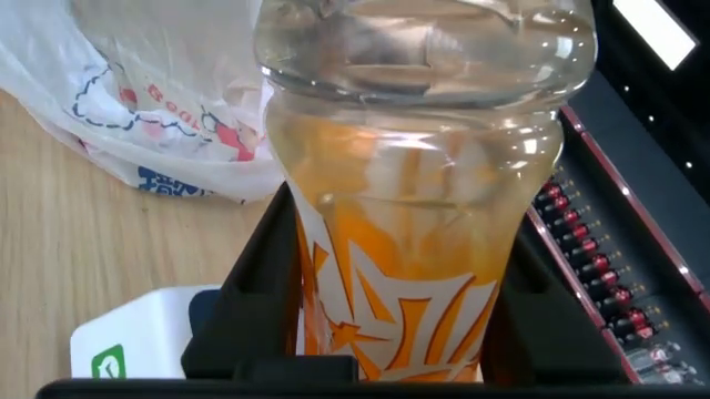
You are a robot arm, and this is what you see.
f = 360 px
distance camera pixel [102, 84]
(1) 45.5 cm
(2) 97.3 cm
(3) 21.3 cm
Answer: 3
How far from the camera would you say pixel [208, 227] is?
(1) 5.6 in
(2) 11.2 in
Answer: 2
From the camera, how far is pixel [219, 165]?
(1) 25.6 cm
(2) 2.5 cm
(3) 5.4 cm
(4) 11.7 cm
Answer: 1
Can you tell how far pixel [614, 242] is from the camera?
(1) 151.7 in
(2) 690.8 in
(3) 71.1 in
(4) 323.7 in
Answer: 3
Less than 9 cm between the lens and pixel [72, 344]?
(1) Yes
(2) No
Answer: 2
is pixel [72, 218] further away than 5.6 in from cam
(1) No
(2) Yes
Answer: 2
